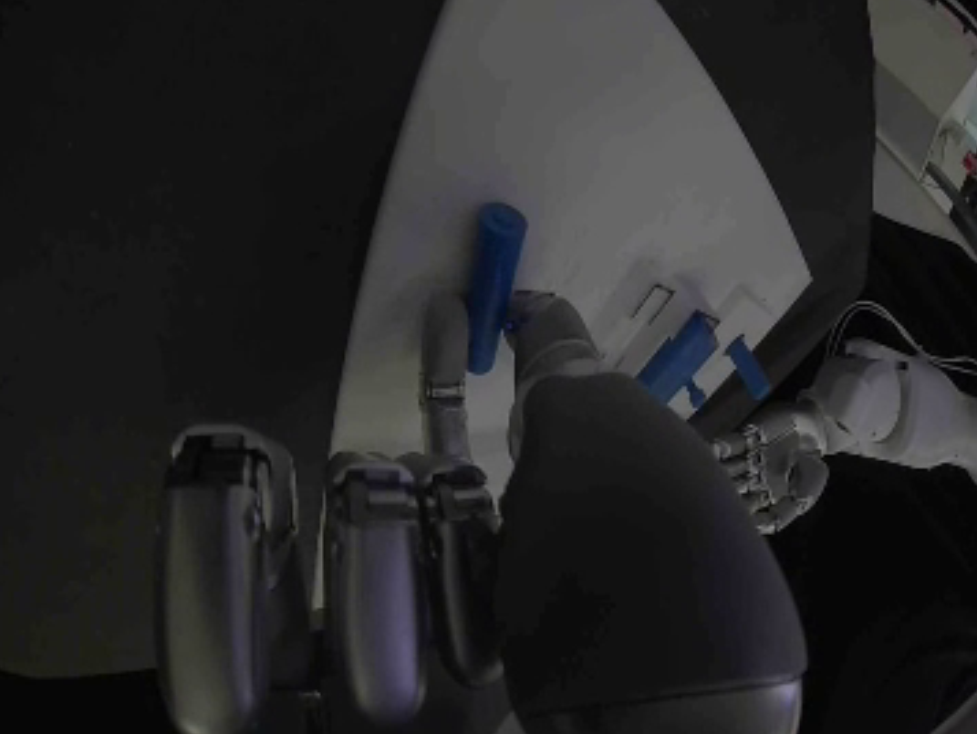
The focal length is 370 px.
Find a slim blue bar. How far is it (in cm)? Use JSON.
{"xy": [502, 231], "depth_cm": 9.9}
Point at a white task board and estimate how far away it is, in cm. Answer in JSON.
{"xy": [551, 86], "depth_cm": 8.3}
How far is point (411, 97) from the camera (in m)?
0.074
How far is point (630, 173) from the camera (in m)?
0.115
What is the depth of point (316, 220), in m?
0.085
